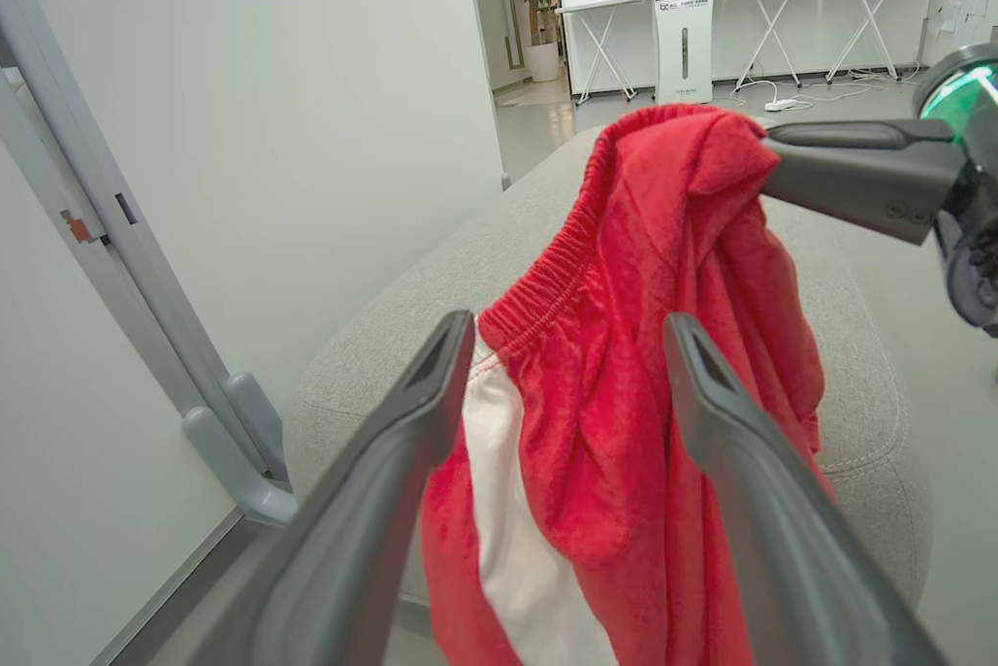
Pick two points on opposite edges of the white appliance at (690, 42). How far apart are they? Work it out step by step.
True span: about 32.9 cm
Edge pixels: (655, 43), (711, 42)
Span in pixels = sqrt((711 - 655)^2 + (43 - 42)^2) = 56 px
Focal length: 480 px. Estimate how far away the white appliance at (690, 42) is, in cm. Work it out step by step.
Depth = focal length * true span / span in pixels = 480 * 32.9 / 56 = 282.0 cm
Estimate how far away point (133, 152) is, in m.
0.515
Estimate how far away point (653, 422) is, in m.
0.144
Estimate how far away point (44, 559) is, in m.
0.442
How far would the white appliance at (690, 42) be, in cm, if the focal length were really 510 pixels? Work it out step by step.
Depth = focal length * true span / span in pixels = 510 * 32.9 / 56 = 299.6 cm
